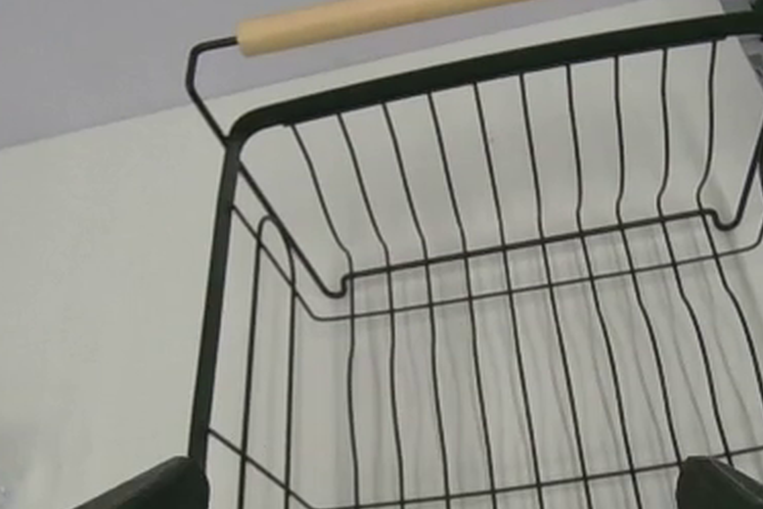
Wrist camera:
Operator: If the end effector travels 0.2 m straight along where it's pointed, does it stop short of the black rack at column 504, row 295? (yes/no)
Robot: Yes.
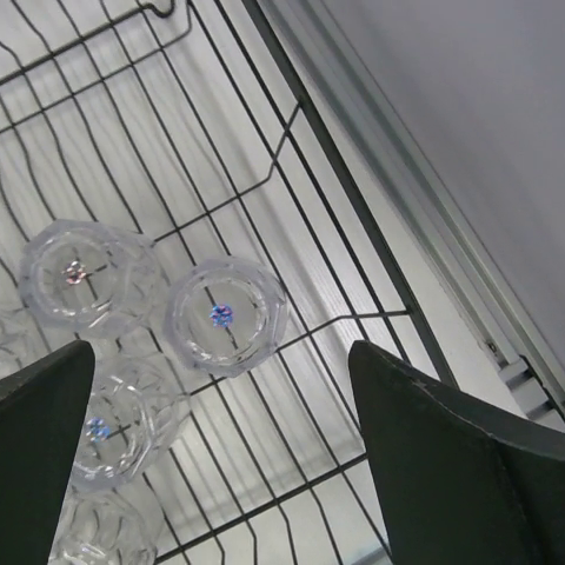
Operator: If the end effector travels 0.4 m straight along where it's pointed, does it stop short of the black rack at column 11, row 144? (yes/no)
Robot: No.
